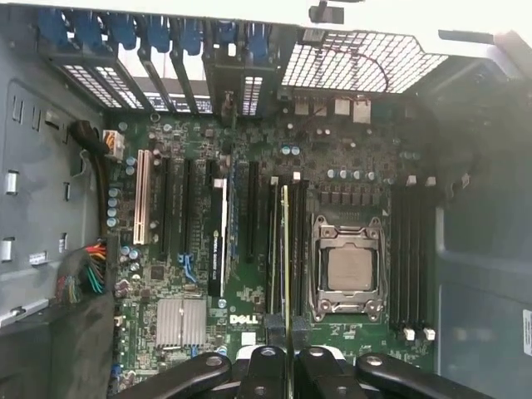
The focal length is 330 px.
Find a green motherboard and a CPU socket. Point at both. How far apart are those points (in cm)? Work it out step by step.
Green motherboard: at (335, 153), depth ≈ 33.0 cm
CPU socket: at (346, 283), depth ≈ 31.7 cm
Gap in the image plane ≈ 12.7 cm
Depth gap = 33.0 - 31.7 = 1.3 cm
Distance = √(gap in the image plane² + depth gap²) = √(12.7² + 1.3²) = 12.8 cm
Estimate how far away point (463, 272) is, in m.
0.29
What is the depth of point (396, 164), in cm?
33.5
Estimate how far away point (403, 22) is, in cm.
18.1
